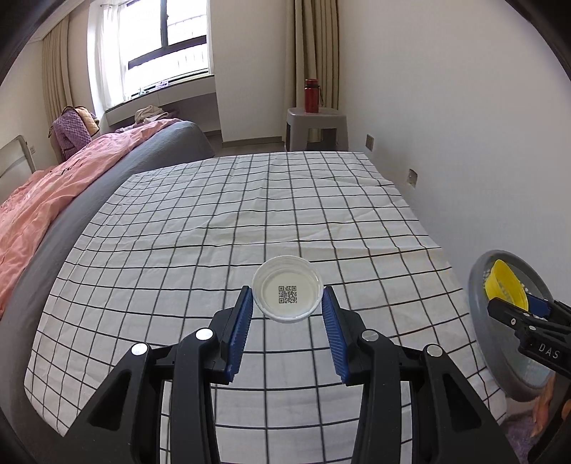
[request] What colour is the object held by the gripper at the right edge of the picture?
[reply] It is yellow.
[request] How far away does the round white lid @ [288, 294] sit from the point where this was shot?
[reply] about 127 millimeters
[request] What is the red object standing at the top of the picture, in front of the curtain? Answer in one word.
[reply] Bottle
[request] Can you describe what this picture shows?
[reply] A black gripper holds a round white object over a white surface with a dark grid pattern, in a room with a window, curtains and a pink cloth on the left.
